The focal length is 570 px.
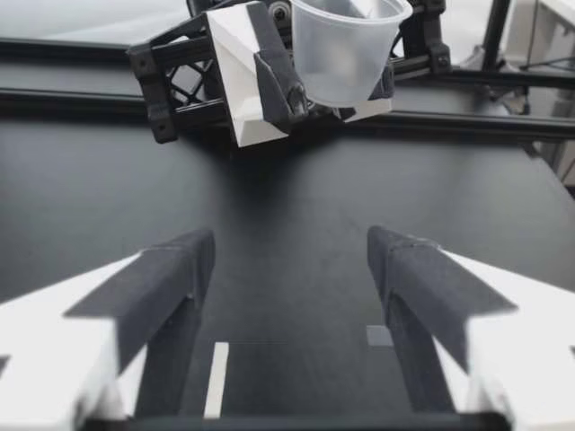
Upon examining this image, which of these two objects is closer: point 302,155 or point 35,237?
point 35,237

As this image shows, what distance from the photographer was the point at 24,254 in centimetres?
42.7

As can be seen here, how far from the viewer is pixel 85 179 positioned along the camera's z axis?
51.8 centimetres

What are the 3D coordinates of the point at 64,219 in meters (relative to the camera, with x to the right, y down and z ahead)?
(-0.196, 0.006, 0.466)

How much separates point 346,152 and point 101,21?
481mm

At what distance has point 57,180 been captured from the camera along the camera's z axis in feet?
1.680

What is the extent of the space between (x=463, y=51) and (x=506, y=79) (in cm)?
7.2

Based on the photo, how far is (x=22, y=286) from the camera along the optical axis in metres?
0.398

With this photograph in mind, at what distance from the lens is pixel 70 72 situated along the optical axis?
2.336ft

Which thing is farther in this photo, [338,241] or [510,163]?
[510,163]

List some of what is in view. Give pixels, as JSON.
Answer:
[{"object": "cup", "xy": [346, 50]}]

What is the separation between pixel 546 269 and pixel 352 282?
0.155 metres

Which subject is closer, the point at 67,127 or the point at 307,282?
the point at 307,282

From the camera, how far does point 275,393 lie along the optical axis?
336 mm

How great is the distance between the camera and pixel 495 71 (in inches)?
30.31

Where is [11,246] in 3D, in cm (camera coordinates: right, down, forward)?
(-22.3, 2.6, 43.3)

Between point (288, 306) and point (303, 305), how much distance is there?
0.010 m

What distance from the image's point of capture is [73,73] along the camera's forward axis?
71.2 centimetres
